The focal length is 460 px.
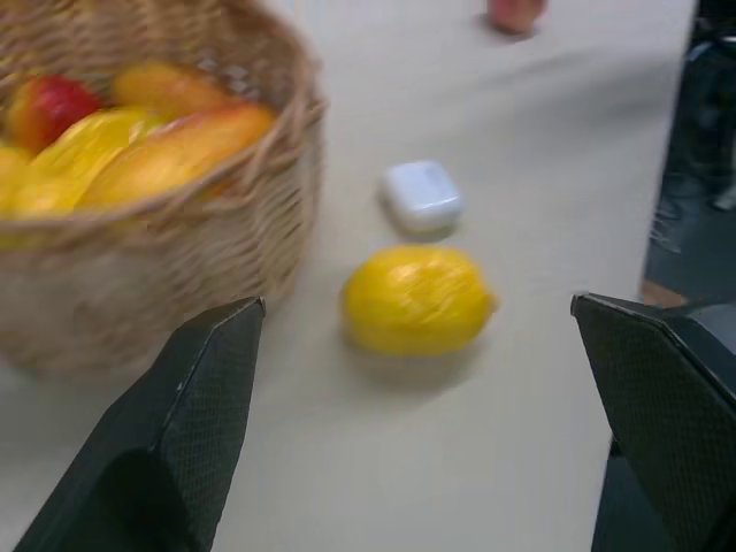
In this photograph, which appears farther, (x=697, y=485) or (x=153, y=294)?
(x=153, y=294)

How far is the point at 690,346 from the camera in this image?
2.61 inches

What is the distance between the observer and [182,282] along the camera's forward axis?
0.162 metres

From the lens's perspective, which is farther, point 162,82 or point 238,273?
point 162,82

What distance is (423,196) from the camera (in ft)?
0.932

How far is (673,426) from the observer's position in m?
0.067

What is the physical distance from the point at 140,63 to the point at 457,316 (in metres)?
0.226

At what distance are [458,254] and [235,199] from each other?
111 millimetres

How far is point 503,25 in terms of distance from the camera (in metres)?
0.446

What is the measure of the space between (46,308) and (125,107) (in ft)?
0.527

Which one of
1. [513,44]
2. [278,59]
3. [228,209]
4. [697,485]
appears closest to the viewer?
[697,485]

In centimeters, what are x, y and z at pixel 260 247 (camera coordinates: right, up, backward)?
(-4.1, 1.2, -18.0)

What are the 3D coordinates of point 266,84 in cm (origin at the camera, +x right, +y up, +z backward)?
(-4.9, 9.9, -22.9)

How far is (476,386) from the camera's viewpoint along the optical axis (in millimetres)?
232

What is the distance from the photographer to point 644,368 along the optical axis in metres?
0.075

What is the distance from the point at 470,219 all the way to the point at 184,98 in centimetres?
18.6

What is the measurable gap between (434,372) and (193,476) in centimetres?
18.3

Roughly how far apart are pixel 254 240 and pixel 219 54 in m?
0.131

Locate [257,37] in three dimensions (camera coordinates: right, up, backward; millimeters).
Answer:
(-52, 119, -222)

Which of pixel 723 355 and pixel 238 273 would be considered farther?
pixel 238 273

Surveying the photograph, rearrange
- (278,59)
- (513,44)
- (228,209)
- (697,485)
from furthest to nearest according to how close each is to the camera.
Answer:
(513,44), (278,59), (228,209), (697,485)

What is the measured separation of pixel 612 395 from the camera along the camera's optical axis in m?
0.085

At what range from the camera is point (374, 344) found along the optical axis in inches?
7.94
